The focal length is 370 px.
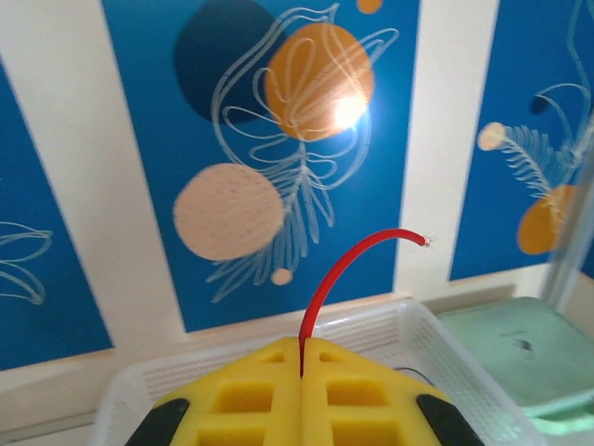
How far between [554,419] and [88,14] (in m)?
0.867

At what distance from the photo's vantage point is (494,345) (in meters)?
0.662

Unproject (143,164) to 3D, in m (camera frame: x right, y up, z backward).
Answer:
(-0.220, 0.082, -0.518)

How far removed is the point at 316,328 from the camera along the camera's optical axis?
0.707m

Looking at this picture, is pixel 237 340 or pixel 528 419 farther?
pixel 237 340

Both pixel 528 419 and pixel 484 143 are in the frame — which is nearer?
pixel 528 419

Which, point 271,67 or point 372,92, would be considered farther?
point 372,92

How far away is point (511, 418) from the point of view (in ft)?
1.746

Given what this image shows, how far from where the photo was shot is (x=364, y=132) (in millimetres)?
574

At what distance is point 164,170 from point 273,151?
161 mm

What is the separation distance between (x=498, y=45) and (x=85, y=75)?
1.940ft

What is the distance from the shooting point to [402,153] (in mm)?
605

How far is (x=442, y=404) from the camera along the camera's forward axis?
6.1 centimetres

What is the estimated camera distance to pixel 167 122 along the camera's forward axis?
1.641ft

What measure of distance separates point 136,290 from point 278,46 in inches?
17.41

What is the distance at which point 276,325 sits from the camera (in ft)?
2.344

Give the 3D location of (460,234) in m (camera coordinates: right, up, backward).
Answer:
(0.322, -0.024, -0.717)

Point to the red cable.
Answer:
(345,265)
